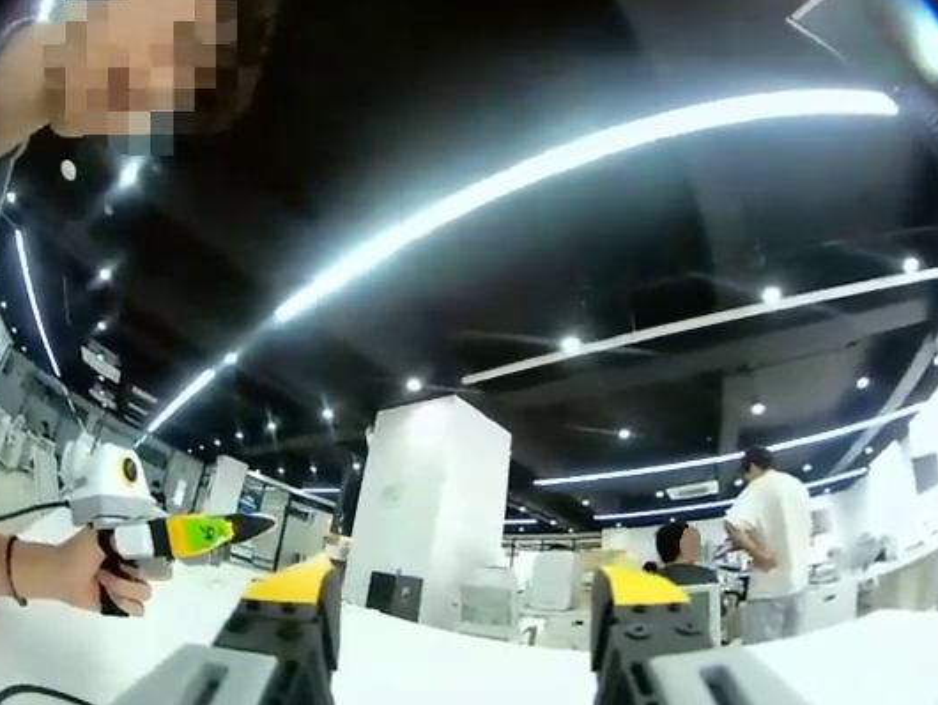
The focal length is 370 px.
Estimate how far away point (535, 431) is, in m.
4.342
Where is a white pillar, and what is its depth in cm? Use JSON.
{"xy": [430, 507], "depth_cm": 288.0}
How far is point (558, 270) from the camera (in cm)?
243.3
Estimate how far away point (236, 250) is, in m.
2.420
